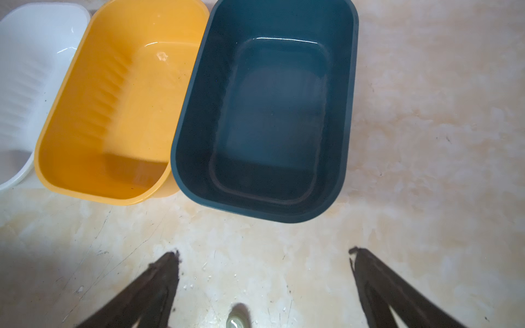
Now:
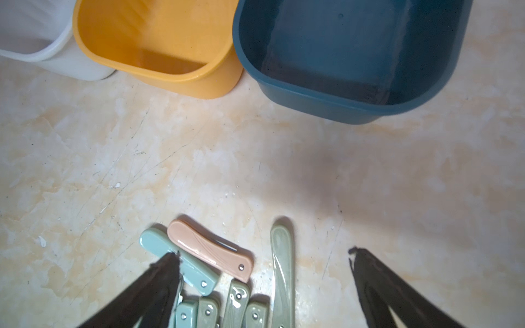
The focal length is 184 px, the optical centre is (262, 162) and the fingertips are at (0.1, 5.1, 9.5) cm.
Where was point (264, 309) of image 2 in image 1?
out of view
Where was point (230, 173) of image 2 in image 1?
[188, 264]
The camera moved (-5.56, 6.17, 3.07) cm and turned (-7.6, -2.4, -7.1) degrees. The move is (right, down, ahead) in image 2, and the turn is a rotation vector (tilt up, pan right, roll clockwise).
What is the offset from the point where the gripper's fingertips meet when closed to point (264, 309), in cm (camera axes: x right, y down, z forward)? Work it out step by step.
In image 1: out of view, so can't triangulate
Estimated depth: about 17.9 cm
Right of the camera: about 0.2 cm
Down from the camera: about 13.4 cm
From the fingertips = (right, down, depth) - fingertips = (0.2, 13.4, 17.9) - (0.1, 5.1, 9.5) = (0.1, 8.3, 8.4) cm
Is that point where the fingertips would close? no
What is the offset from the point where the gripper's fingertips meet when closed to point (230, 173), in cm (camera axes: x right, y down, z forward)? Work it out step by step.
In image 1: (188, 264)
Lens distortion: small, but non-square pixels can throw off triangulation
Estimated depth: about 20.8 cm
Right of the camera = (x - centre x) * depth / focal length = (230 - 262) * 20.8 / 184 = -3.6 cm
Down from the camera = (y - centre y) * depth / focal length = (173 - 162) * 20.8 / 184 = 1.2 cm
From the fingertips = (right, down, depth) - fingertips = (-3.6, 1.2, 20.8) - (0.1, 5.1, 9.5) = (-3.7, -3.9, 11.3) cm
Is that point where the fingertips would close? no
